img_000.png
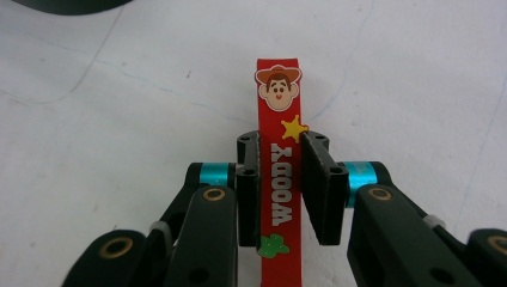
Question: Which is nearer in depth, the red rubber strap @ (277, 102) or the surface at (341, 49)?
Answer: The red rubber strap @ (277, 102).

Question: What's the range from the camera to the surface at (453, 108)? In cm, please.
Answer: Around 12.6 cm.

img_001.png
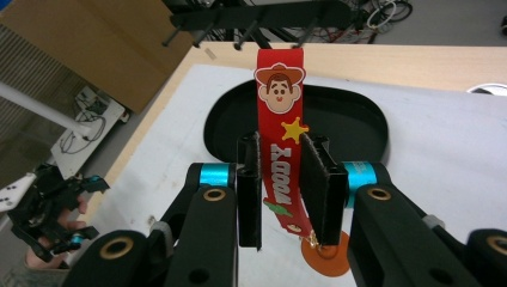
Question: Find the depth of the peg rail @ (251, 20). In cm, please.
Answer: Around 25.8 cm.

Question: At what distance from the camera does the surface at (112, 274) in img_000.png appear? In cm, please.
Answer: Around 4.8 cm.

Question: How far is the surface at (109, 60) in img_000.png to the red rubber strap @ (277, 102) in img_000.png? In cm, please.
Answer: Around 10.7 cm.

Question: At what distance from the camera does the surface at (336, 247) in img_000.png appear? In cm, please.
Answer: Around 12.1 cm.

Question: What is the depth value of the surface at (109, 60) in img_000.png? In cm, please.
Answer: Around 14.4 cm.

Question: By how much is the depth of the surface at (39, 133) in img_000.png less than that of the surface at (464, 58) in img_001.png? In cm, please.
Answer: 19.9 cm.

